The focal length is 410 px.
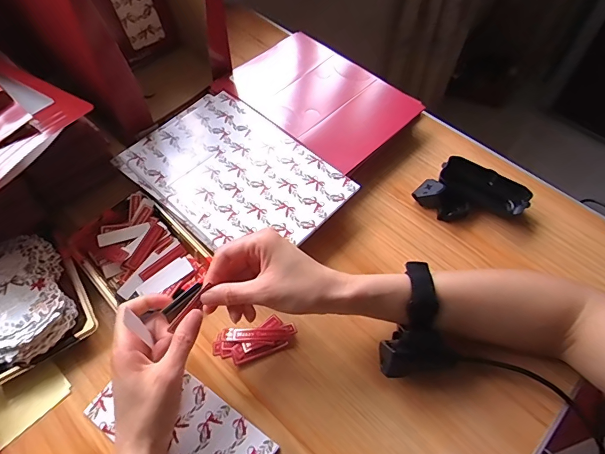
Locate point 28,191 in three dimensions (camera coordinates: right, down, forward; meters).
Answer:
(-0.316, -0.041, 0.473)

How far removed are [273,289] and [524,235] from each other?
1.090 feet

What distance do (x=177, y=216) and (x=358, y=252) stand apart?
0.727 feet

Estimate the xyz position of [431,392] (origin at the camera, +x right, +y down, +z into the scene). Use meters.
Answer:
(0.128, 0.164, 0.407)

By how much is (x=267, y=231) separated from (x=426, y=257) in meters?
0.215

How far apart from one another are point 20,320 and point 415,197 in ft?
1.515

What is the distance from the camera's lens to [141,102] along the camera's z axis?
543mm

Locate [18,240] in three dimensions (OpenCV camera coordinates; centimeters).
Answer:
(-32.2, 1.5, 46.7)

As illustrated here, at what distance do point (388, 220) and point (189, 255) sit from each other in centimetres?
24.9

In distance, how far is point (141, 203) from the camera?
1.686 ft

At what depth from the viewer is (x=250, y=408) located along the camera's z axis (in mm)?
401

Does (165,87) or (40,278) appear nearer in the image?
(40,278)

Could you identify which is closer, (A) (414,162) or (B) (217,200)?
(B) (217,200)

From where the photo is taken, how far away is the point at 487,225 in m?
0.509

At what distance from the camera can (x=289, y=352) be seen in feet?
1.407

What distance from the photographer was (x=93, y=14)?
1.448 feet

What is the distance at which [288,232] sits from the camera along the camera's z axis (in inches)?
18.58

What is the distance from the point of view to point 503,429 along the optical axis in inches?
15.33

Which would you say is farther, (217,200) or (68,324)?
(217,200)

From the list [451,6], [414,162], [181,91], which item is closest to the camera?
[414,162]

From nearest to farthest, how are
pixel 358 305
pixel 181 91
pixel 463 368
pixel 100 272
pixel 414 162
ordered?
pixel 358 305, pixel 463 368, pixel 100 272, pixel 414 162, pixel 181 91

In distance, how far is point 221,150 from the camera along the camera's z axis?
539 millimetres

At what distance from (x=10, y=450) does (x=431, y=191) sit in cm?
51.9
